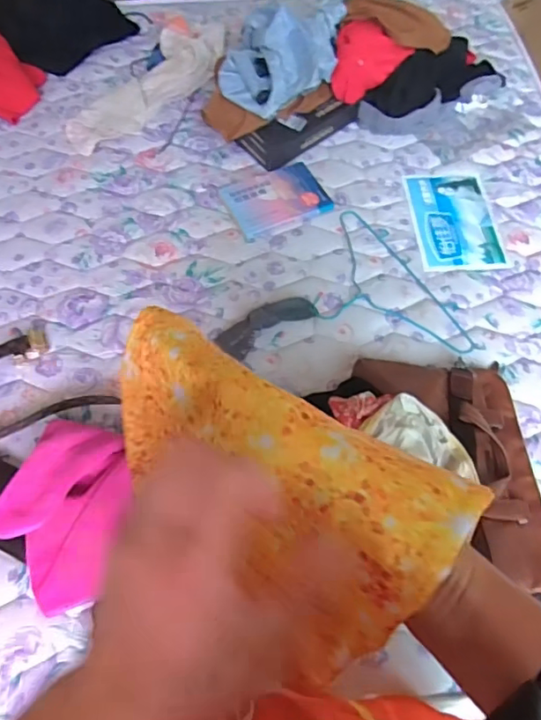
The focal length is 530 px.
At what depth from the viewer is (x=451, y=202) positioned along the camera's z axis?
1133mm

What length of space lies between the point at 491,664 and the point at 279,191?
1006 millimetres

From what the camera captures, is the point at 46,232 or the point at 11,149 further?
the point at 11,149

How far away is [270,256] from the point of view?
1.058 metres

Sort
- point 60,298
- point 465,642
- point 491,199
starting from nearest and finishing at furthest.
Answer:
point 465,642 < point 60,298 < point 491,199

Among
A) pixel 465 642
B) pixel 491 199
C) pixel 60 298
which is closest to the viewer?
pixel 465 642

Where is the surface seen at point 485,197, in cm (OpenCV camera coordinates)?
(46.2, -34.9, 113.9)

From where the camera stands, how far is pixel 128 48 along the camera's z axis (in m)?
1.388

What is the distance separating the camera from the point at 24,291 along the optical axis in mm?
1015

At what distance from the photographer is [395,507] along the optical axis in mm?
257

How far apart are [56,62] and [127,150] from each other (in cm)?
39.0

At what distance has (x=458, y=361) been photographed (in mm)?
939

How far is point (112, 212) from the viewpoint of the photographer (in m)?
1.116

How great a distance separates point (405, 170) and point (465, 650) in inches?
43.04

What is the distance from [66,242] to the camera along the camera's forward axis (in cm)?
107.3

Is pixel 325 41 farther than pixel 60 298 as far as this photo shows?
Yes

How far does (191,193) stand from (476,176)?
2.050 ft

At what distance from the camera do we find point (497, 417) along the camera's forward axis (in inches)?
33.74

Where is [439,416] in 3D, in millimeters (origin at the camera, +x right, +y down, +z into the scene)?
(254, 86, 801)

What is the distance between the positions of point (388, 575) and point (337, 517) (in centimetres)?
3.5

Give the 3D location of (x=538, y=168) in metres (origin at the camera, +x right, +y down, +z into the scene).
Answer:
(0.596, -0.426, 1.180)

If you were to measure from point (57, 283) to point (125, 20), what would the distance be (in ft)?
2.794

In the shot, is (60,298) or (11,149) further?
(11,149)
